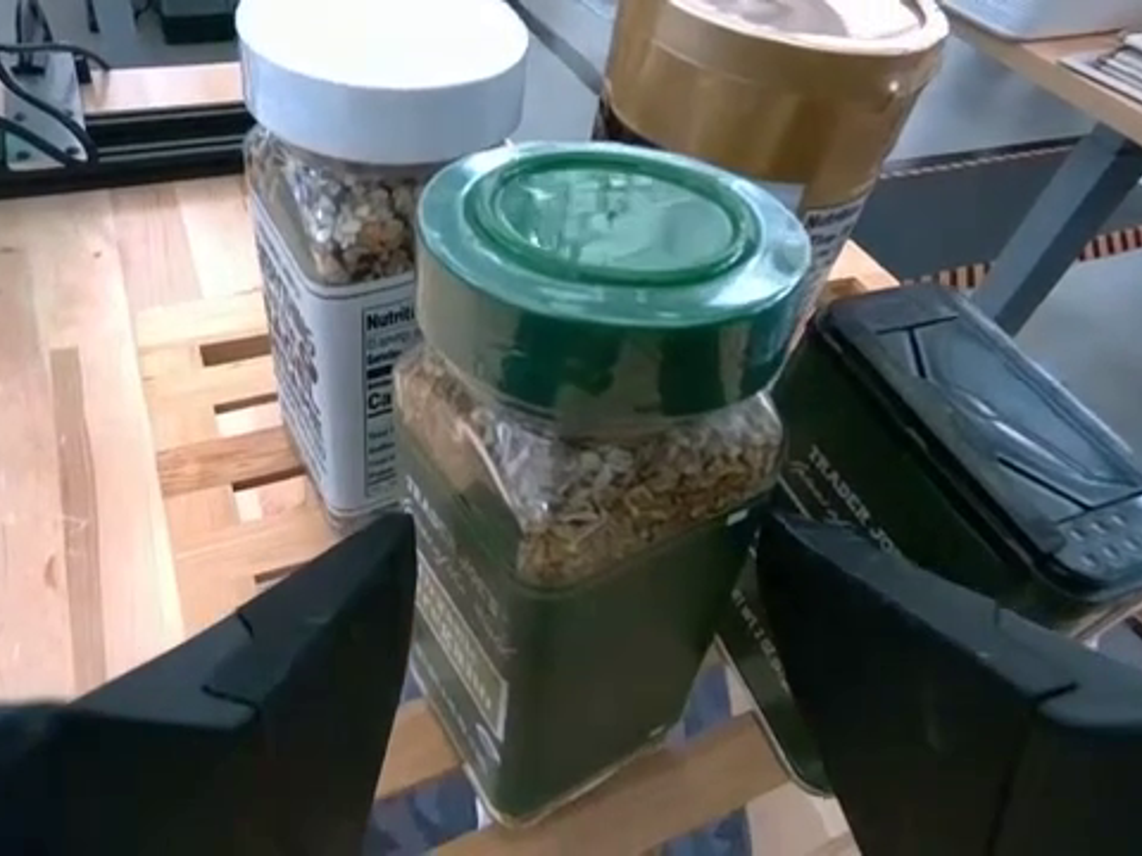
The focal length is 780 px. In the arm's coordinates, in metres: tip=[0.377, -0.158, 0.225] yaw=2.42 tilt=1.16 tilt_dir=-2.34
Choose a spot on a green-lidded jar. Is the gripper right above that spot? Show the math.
Green-lidded jar: pixel (588, 476)
Going straight down, the gripper lands at: (588, 555)
Error right in the picture ≈ -0.005 m
Error up in the picture ≈ -0.007 m (measured in the arm's xy plane; from this camera angle, the point appears above the landing spot)
Picture right, in the arm's axes = (cos(yaw), sin(yaw)) = (cos(2.42), sin(2.42)) = (-0.751, 0.661)
Picture up, in the arm's axes = (-sin(yaw), cos(yaw)) = (-0.661, -0.751)
Move = error right × picture right + error up × picture up = -0.005 × (-0.751, 0.661) + (-0.007) × (-0.661, -0.751) = (0.008, 0.002) m
Goal = tip + move = (0.377, -0.158) + (0.008, 0.002) = (0.385, -0.156) m
Length of the move = √(0.008² + 0.002²) = 0.008 m
Lined up (within 0.02 m)? 0.008 < 0.02, so yes
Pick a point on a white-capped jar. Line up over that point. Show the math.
White-capped jar: pixel (362, 238)
Going straight down, the gripper lands at: (588, 555)
Error right in the picture ≈ -0.036 m
Error up in the picture ≈ 0.041 m
Picture right, in the arm's axes = (cos(yaw), sin(yaw)) = (cos(2.42), sin(2.42)) = (-0.751, 0.661)
Picture up, in the arm's axes = (-sin(yaw), cos(yaw)) = (-0.661, -0.751)
Move = error right × picture right + error up × picture up = -0.036 × (-0.751, 0.661) + 0.041 × (-0.661, -0.751) = (0.000, -0.055) m
Goal = tip + move = (0.377, -0.158) + (0.000, -0.055) = (0.377, -0.213) m
Length of the move = √(0.000² + (-0.055)²) = 0.055 m
Already lined up (within 0.02 m)? 0.055 ≥ 0.02, so no
